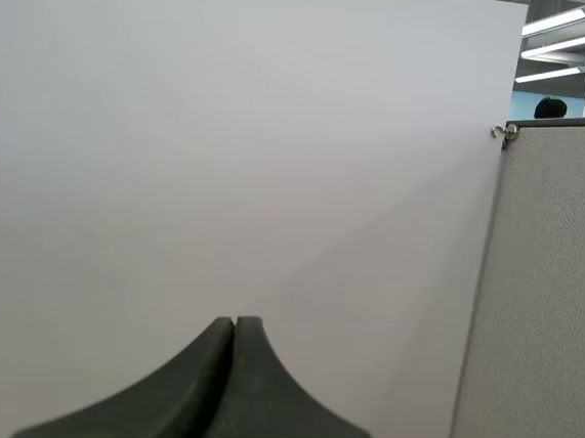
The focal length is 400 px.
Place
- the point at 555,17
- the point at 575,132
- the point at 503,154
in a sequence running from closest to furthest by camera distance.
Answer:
the point at 575,132, the point at 503,154, the point at 555,17

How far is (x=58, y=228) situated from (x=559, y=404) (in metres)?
0.62

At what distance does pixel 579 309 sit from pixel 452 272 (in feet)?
0.51

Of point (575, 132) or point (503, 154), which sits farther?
point (503, 154)

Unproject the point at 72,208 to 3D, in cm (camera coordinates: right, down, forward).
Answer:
(-25.3, -1.2, 44.8)

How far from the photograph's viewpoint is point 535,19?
389.1 cm

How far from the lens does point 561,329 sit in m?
0.47

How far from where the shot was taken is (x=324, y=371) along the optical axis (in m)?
0.56

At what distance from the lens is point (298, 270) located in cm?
52.5

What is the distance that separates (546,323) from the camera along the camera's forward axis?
49.3 centimetres

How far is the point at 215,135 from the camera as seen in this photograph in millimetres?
461

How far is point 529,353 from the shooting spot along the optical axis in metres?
0.51

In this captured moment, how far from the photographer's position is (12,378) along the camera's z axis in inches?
18.93

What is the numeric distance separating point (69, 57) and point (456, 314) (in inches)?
23.48

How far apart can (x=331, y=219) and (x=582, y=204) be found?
0.945 feet

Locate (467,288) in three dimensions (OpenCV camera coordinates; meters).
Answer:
(0.255, 0.101, 0.582)

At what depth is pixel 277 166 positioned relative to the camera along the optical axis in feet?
1.59

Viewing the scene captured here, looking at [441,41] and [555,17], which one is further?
[555,17]

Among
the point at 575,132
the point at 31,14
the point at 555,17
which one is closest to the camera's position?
the point at 31,14

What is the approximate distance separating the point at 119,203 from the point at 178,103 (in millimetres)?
134

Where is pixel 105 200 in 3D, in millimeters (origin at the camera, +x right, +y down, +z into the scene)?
(-217, -22, 453)

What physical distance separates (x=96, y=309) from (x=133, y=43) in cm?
31.5

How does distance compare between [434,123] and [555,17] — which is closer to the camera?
[434,123]
